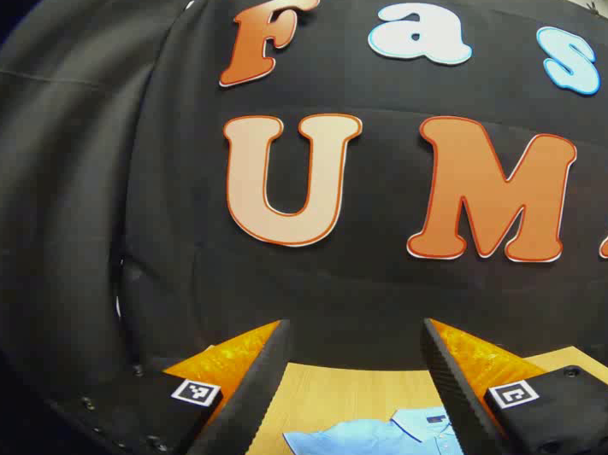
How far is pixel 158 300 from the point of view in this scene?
64.7 cm

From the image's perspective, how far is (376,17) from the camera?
458 mm

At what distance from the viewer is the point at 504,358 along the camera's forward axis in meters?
0.084

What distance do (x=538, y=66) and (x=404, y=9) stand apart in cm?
36.2

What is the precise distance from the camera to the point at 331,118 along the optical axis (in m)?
0.518

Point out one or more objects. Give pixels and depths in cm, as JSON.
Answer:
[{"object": "wooden table", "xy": [341, 397], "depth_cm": 51.6}]

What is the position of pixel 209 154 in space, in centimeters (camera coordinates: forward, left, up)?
(64.0, 24.3, 19.9)

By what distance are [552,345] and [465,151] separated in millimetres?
682

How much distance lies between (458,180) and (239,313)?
60.7 cm

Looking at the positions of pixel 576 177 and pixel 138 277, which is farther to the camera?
pixel 138 277

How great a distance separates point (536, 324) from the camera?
463 mm

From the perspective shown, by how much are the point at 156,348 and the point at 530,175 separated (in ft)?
3.377

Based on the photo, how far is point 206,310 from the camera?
0.685 m

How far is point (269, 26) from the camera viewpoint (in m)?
0.554

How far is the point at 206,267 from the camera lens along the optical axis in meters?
0.665

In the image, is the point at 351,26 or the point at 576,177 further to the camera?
the point at 351,26

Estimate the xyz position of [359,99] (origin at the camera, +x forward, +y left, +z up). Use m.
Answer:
(0.495, -0.104, 0.298)
